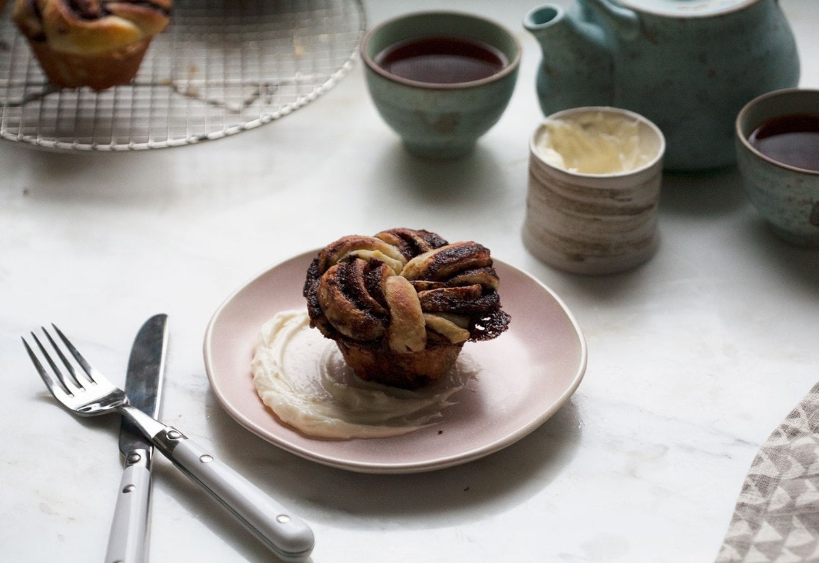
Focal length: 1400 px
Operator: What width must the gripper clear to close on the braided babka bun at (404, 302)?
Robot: About 9.3 cm.
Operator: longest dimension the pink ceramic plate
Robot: About 17.7 cm.
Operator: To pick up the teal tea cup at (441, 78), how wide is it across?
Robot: About 8.8 cm.
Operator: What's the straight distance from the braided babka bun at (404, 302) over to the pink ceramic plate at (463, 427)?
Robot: About 6.7 cm.
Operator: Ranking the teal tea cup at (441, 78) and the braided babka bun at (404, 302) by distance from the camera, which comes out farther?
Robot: The teal tea cup.
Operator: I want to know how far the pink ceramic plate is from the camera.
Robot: About 64.5 cm.
